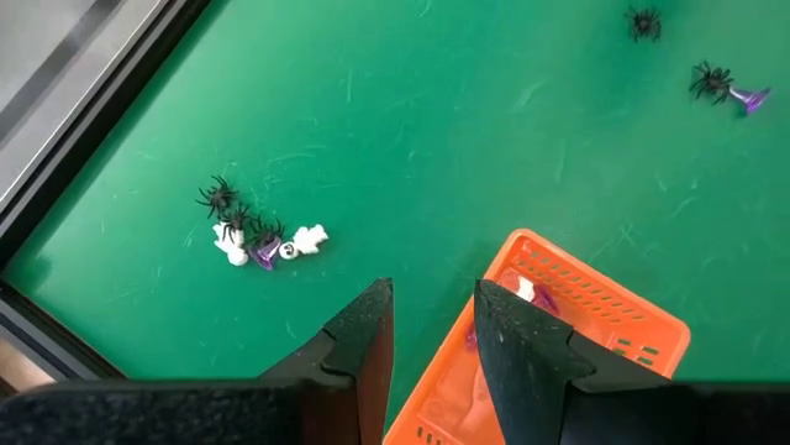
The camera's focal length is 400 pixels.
### Viewing the camera frame correctly, on which side of the gripper is the black plastic spider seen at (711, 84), left or right?
A: right
B: left
A

### Which way should the gripper drift, left or right, to steer clear of the black plastic spider?
A: left
B: right
A

